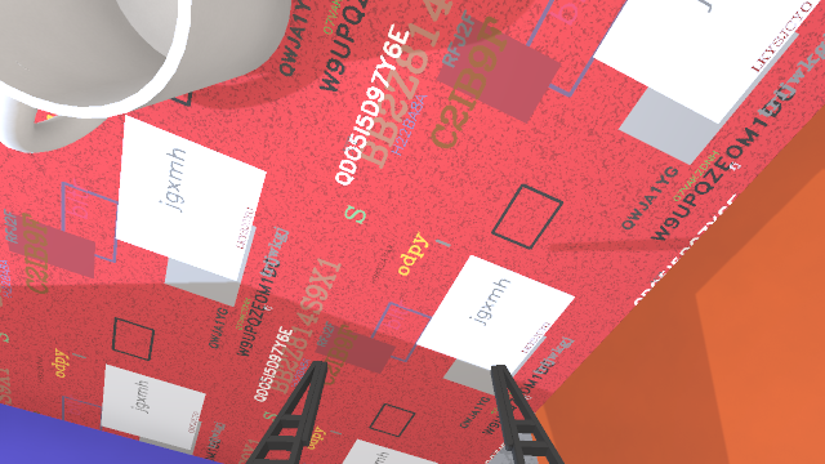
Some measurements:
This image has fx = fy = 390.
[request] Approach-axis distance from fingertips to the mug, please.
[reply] 5 centimetres.
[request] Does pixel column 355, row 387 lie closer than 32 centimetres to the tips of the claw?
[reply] Yes.
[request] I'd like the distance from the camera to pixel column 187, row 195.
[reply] 20 centimetres.
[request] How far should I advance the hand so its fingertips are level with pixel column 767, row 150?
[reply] 7 centimetres.
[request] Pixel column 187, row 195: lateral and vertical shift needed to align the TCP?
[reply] Left 11 centimetres and up 3 centimetres.
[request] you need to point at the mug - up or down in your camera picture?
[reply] Up.
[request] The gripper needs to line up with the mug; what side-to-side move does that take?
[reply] Left 10 centimetres.
